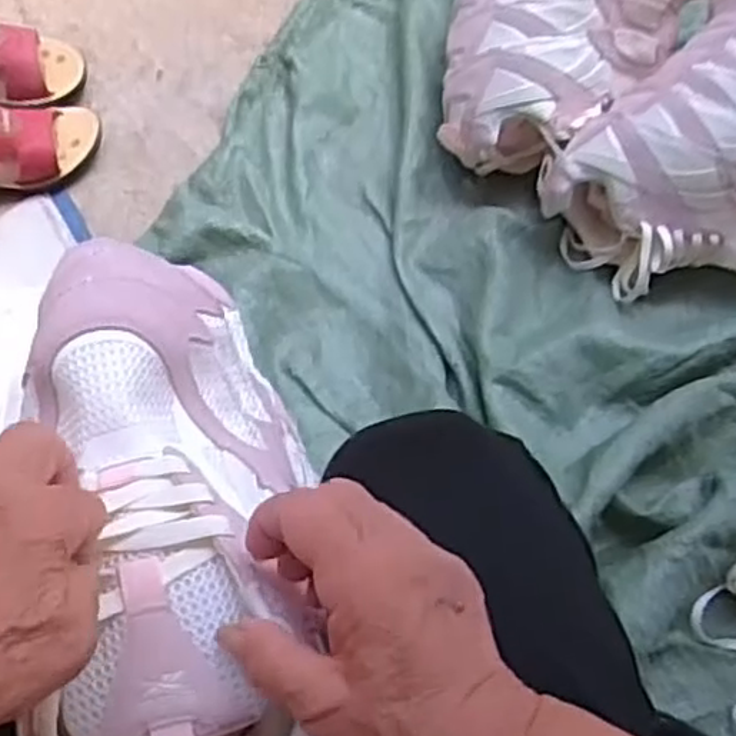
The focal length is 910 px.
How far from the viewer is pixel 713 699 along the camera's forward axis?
76.6 centimetres

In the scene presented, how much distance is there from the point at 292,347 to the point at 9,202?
1.059 feet

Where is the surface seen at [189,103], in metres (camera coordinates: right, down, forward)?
(-0.192, -0.282, 0.977)

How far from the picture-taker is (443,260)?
883mm

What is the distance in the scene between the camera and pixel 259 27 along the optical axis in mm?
1020

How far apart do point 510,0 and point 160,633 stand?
75.3 centimetres

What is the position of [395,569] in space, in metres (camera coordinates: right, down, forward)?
(0.009, 0.066, 0.297)

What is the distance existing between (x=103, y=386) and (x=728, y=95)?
2.292 ft

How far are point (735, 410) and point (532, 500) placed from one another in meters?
0.500

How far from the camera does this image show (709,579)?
770mm

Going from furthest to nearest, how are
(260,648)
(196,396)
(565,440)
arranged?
(565,440)
(196,396)
(260,648)

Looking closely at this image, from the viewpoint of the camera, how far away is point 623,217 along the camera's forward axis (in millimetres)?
844

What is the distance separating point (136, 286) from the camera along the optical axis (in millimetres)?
397

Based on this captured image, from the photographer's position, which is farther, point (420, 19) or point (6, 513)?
point (420, 19)

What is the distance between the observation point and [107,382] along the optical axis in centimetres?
36.9

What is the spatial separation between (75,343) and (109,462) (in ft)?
0.175

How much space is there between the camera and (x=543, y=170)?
0.889 m

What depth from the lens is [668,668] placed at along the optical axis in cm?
76.0

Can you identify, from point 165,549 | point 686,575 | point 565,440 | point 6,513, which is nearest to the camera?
point 6,513

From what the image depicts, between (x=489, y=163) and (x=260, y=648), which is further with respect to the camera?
(x=489, y=163)

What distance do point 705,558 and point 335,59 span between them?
24.76 inches

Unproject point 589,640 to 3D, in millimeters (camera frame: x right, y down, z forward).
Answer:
(92, 114, 380)

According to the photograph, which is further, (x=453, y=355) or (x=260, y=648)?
(x=453, y=355)
